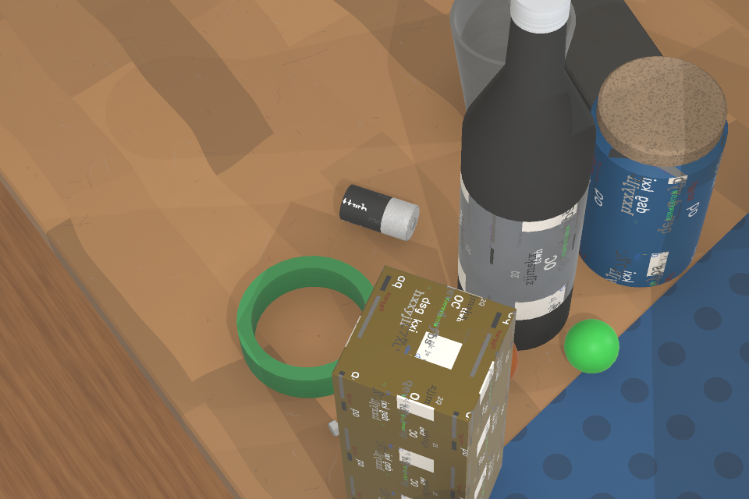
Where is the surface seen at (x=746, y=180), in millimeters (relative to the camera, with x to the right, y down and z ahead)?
(264, -49, 1016)

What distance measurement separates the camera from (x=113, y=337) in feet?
6.350

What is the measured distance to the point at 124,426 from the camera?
1.861m

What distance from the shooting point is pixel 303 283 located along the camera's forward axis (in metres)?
0.974

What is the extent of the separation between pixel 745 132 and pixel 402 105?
25.1 centimetres

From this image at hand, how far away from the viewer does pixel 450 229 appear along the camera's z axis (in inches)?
39.41

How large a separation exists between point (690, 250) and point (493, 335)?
270 mm

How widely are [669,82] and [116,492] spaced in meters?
1.140

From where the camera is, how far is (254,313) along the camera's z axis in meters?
0.951

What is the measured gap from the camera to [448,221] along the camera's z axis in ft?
3.296

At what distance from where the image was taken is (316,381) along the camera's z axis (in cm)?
91.3

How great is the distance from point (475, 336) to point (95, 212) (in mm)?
389

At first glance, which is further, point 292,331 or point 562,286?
point 292,331

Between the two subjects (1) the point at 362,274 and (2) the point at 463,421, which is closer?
(2) the point at 463,421

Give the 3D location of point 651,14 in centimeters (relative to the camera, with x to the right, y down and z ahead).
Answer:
(21.3, -18.2, 110.5)

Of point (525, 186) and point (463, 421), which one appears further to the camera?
point (525, 186)

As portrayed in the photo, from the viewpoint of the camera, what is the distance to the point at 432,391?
2.341 feet
